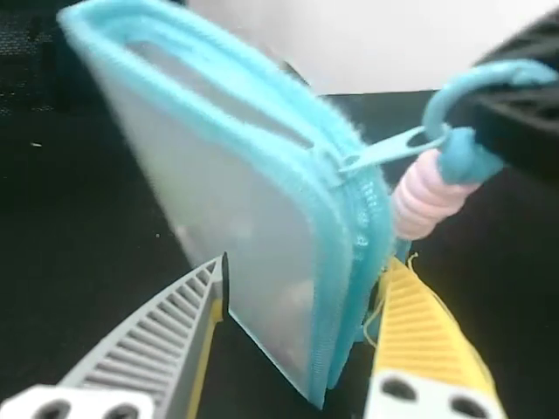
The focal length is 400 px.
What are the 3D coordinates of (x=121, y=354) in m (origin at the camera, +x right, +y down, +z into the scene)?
(-0.033, 0.033, 0.088)

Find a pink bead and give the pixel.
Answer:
(424, 201)

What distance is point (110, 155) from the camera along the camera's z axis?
43.5cm

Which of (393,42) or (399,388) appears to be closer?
(399,388)

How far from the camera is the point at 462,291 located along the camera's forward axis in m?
0.345

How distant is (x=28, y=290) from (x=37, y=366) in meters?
0.065

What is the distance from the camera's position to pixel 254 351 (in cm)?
27.9

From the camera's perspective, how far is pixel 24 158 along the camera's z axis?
0.413 m

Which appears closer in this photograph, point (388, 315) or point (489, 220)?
point (388, 315)

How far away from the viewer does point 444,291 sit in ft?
1.124

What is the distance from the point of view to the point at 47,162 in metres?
0.412

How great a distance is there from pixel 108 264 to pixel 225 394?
0.144 metres

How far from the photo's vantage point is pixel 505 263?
37.8 cm

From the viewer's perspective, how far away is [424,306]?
4.62 inches

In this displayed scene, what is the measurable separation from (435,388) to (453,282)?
0.973ft

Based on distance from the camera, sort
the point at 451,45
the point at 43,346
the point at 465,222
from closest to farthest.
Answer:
the point at 43,346, the point at 465,222, the point at 451,45

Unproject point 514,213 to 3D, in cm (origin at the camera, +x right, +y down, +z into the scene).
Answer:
(26.9, 1.0, 43.9)

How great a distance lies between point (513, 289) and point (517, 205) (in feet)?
0.452
